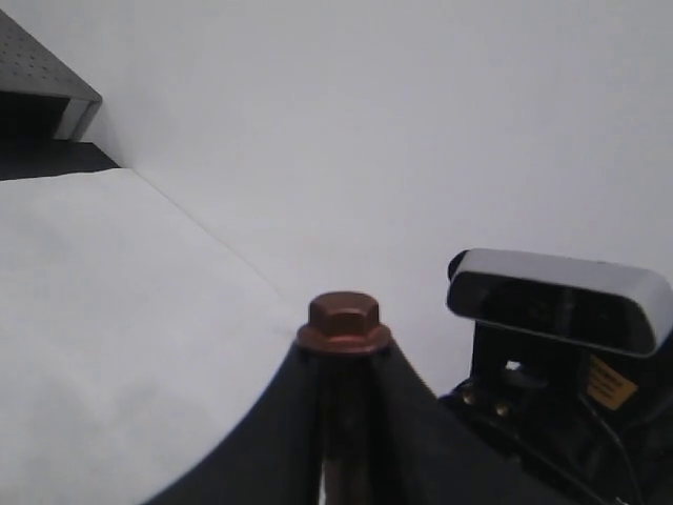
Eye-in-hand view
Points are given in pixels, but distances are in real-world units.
<question>What's the spatial distance between the spot at [636, 321] and the spot at [143, 238]? Roughly is fine. Write numbers in words.</question>
<answer>Fifty-nine centimetres</answer>
<question>When you look at this photo, can you tell me which of the two, the spot at [307, 305] or the spot at [636, 321], is positioned farther away from the camera that took it?</question>
<answer>The spot at [307, 305]</answer>
<question>Depth estimate for the spot at [5, 332], please. Roughly is fine. Write numbers in words.</question>
<answer>Forty-three centimetres</answer>
<question>From the camera's viewpoint, is the spot at [367, 356] closer in than the spot at [414, 119]?</question>
<answer>Yes</answer>
